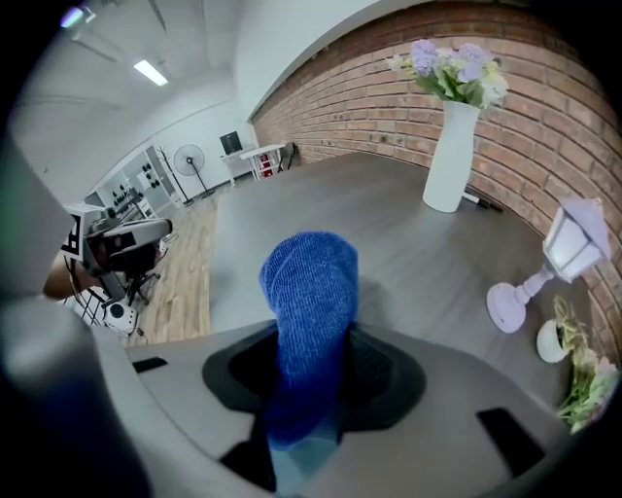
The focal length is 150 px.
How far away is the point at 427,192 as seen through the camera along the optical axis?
0.284 metres

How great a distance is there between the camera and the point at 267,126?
2.018 m

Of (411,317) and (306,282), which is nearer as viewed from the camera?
(306,282)

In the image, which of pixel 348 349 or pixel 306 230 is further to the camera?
pixel 306 230

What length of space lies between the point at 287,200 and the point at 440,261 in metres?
0.377

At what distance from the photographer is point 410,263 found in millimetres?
196

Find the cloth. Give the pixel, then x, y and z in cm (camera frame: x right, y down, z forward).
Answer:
[308,292], at (-0.3, 2.6, 8.5)

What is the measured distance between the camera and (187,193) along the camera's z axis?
3.282m

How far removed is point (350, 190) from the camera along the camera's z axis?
1.268 ft

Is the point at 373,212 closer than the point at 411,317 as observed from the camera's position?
No

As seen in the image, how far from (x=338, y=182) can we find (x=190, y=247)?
2185 millimetres

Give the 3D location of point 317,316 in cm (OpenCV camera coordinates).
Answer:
(0.2, 3.8, 7.9)

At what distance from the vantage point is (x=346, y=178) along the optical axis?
0.456 m

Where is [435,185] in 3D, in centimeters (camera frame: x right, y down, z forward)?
(27.0, -14.1, 25.3)

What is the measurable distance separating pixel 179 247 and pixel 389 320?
266.0 centimetres

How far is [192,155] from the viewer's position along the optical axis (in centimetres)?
281.2

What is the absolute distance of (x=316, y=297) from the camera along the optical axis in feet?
0.274

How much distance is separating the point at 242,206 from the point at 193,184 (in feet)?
14.882
